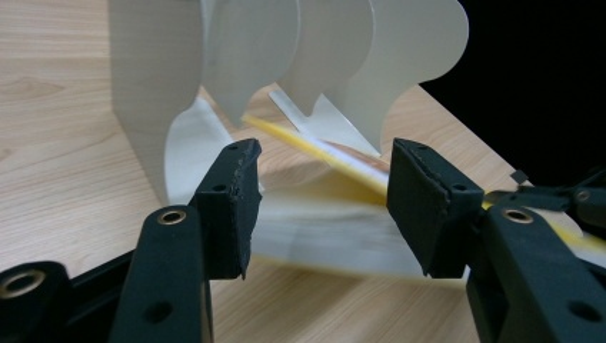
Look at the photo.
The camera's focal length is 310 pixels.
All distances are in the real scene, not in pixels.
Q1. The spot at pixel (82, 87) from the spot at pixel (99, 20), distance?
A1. It's about 11.8 centimetres.

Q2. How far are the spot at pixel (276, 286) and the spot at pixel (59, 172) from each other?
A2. Approximately 17.1 centimetres.

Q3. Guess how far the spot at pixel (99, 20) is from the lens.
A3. It's roughly 33.6 centimetres from the lens.

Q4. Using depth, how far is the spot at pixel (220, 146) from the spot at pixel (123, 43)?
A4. Close to 11.4 centimetres.

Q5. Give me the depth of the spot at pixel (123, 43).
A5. Somewhere near 19.7 centimetres.

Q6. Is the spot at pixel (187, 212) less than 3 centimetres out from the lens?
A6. no

